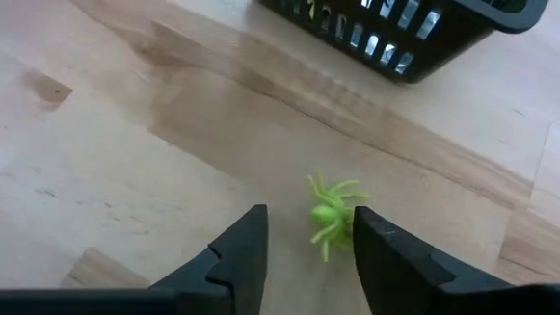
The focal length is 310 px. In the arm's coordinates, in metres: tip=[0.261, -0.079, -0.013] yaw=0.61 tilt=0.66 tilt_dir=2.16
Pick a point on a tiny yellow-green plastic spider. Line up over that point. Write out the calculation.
Tiny yellow-green plastic spider: at (332, 216)
Spot straight below the gripper: (317, 225)
Error right in the picture ≈ 0.005 m
Error up in the picture ≈ 0.004 m
Picture right, in the arm's axes = (cos(yaw), sin(yaw)) = (cos(0.61), sin(0.61)) = (0.820, 0.573)
Picture up, in the arm's axes = (-sin(yaw), cos(yaw)) = (-0.573, 0.820)
Move = error right × picture right + error up × picture up = 0.005 × (0.820, 0.573) + 0.004 × (-0.573, 0.820) = (0.002, 0.006) m
Goal = tip + move = (0.261, -0.079) + (0.002, 0.006) = (0.263, -0.073) m
Length of the move = √(0.002² + 0.006²) = 0.006 m
Lined up already (within 0.02 m)? 0.006 < 0.02, so yes
